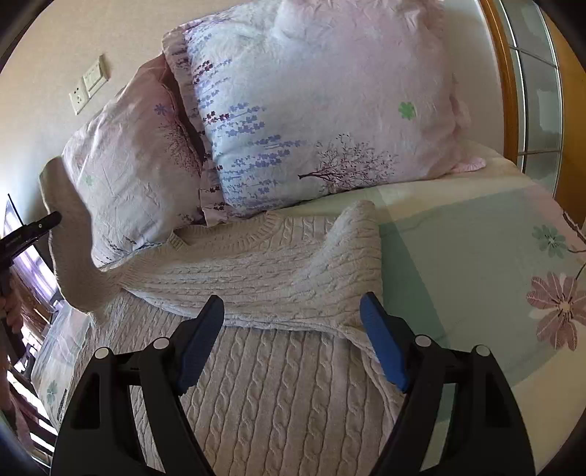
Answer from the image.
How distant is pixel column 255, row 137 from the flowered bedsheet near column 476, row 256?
29.4cm.

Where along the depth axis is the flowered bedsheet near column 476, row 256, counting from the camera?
16.5cm.

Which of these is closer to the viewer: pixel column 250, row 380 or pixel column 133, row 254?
Pixel column 250, row 380.

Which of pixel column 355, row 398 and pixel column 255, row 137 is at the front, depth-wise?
Pixel column 355, row 398.

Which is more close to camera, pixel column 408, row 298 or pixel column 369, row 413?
Pixel column 369, row 413.

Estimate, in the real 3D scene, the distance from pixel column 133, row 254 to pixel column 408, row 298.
48.3cm.

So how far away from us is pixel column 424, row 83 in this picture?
18.8cm.

